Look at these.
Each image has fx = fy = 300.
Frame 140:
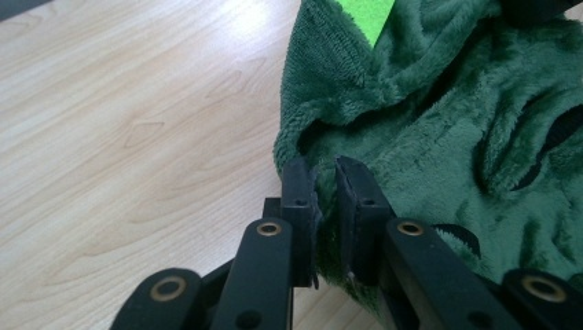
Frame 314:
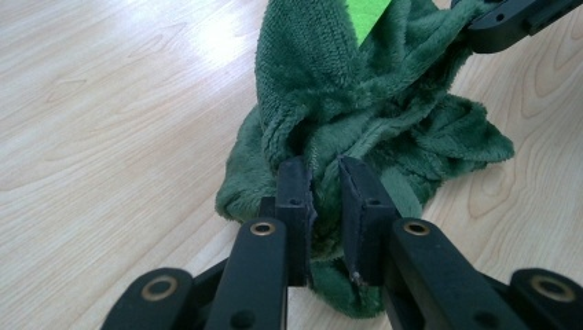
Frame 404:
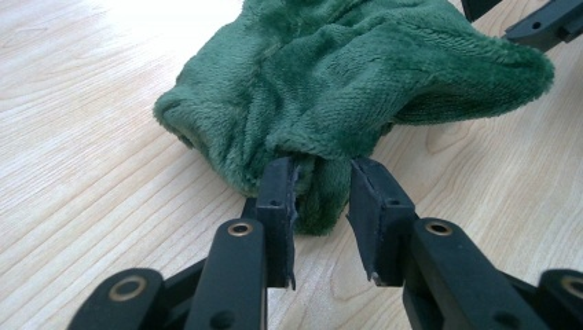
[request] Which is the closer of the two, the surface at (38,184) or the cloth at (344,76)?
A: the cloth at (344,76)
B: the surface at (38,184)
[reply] A
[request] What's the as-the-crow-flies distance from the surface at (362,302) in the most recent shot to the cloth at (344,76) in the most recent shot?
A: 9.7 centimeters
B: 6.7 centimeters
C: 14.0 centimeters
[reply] A
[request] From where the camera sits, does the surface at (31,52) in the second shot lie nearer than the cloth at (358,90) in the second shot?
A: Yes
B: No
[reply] B
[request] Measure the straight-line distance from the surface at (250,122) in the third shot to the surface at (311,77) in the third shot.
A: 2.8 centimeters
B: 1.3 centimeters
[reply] A
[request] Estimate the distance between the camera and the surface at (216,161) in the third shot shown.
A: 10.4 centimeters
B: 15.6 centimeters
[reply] A
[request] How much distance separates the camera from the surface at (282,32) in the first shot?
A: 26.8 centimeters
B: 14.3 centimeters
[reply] A
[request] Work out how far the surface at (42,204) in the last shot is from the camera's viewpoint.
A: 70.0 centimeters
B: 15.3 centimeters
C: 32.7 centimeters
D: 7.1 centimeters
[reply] B
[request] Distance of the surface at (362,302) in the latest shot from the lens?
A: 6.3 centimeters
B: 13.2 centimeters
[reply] B
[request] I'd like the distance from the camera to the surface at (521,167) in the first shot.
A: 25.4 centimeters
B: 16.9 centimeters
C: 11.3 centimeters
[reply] C
